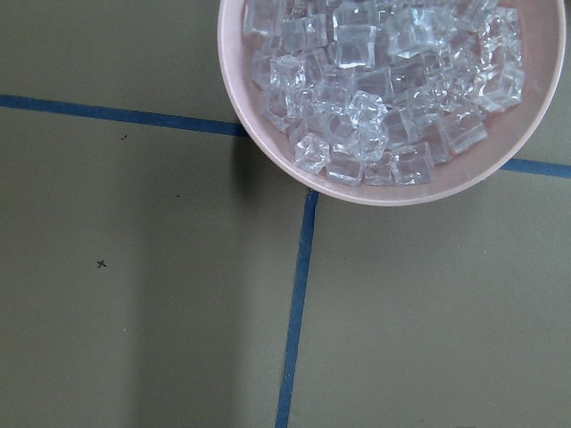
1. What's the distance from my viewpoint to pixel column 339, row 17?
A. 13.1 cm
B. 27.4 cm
B. 27.4 cm
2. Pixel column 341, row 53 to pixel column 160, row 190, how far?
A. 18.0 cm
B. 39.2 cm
A. 18.0 cm
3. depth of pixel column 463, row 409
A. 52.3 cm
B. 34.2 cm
B. 34.2 cm
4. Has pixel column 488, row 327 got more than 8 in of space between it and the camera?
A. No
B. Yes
B. Yes
